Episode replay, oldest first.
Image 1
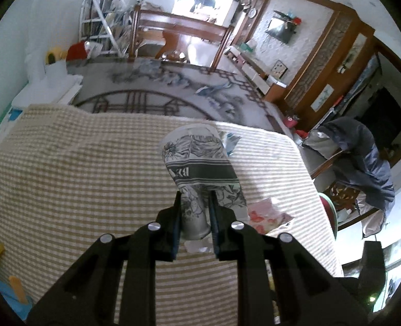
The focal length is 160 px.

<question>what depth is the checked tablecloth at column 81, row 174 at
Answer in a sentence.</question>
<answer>The checked tablecloth at column 81, row 174 sits about 201 mm away.</answer>
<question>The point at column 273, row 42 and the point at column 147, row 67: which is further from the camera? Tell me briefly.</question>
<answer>the point at column 273, row 42</answer>
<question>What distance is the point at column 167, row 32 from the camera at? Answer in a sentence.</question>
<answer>I'd say 455 mm.</answer>
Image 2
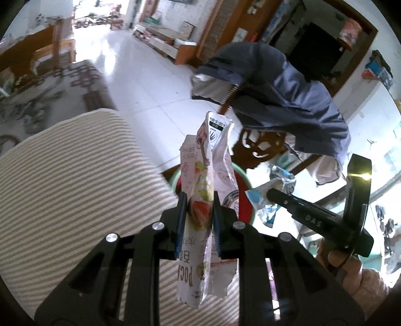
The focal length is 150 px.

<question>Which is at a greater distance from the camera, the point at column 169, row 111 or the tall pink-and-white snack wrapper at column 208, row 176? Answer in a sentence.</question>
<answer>The more distant is the point at column 169, row 111.</answer>
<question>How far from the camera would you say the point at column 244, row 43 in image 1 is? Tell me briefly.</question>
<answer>Approximately 2894 mm.</answer>
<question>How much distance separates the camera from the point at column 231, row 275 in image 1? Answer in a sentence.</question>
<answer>That's 194 mm.</answer>
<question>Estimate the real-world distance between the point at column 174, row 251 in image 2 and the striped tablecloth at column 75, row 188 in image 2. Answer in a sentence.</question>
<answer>I'd say 234 mm.</answer>
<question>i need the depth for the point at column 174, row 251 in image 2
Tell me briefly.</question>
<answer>Approximately 63 mm.</answer>
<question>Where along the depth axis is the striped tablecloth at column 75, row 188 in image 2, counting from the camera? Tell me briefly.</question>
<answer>Around 192 mm.</answer>
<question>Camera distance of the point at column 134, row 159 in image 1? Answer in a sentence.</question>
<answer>I'd estimate 250 mm.</answer>
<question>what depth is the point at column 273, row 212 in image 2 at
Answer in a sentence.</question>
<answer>It's 202 mm away.</answer>
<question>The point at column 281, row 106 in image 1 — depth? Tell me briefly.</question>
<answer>Approximately 2356 mm.</answer>
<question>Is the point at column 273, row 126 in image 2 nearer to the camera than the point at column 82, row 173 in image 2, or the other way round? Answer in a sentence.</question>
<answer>It's the point at column 82, row 173 in image 2.</answer>
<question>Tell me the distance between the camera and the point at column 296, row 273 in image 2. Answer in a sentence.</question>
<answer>The depth is 41 mm.</answer>
